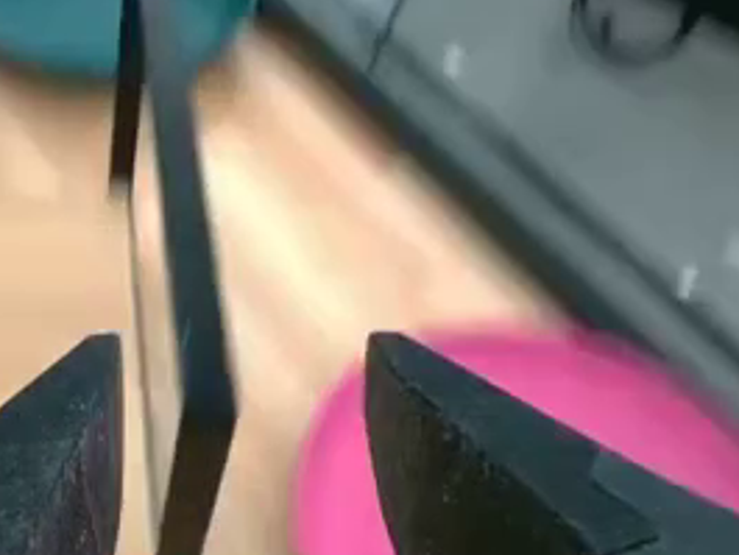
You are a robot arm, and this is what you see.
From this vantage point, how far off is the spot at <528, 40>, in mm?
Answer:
About 2171 millimeters
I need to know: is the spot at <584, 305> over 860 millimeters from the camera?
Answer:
No
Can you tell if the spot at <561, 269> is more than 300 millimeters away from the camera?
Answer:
Yes
